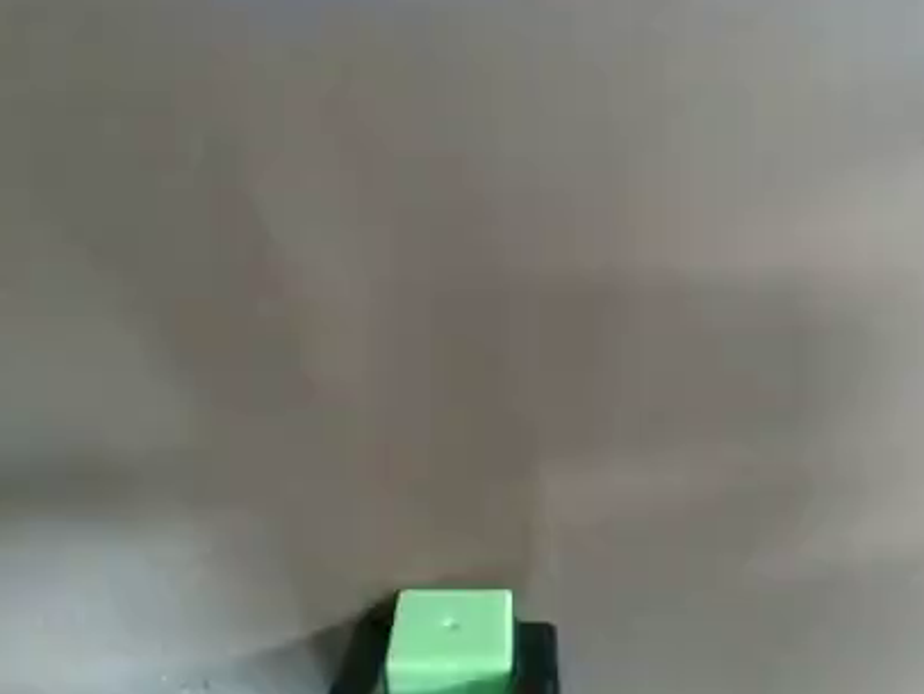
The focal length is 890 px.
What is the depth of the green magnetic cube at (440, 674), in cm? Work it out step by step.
Actual size ~ 1.8 cm
Endpoints: (388, 674), (510, 674)
Apparent size = 510 - 388 = 122 px
Depth = focal length * actual size / apparent size = 890 * 1.8 / 122 = 13.1 cm
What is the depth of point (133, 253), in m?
0.122
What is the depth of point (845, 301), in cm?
14.2
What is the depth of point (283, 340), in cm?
13.1
